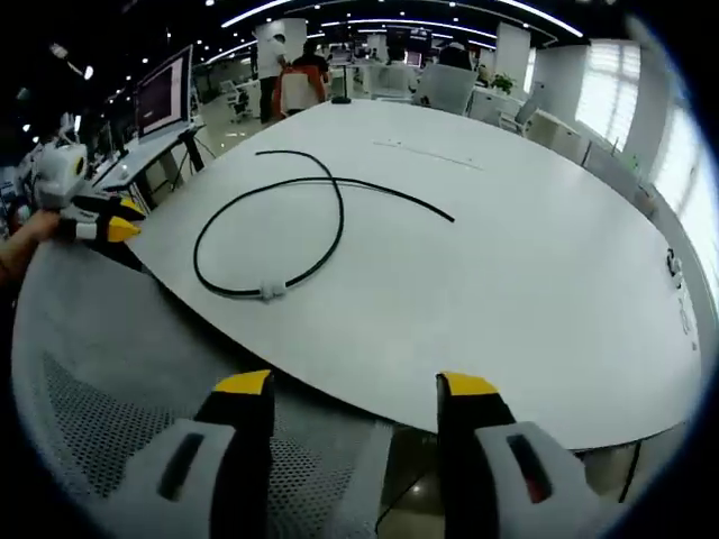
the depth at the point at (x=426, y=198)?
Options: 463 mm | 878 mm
463 mm
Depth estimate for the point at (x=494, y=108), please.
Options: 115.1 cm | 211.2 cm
211.2 cm
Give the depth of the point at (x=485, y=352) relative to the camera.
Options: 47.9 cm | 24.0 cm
24.0 cm
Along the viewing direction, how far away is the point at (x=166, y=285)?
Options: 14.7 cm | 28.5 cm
28.5 cm
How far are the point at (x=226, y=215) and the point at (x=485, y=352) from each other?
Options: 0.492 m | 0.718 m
0.492 m
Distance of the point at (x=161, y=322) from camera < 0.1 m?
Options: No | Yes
No
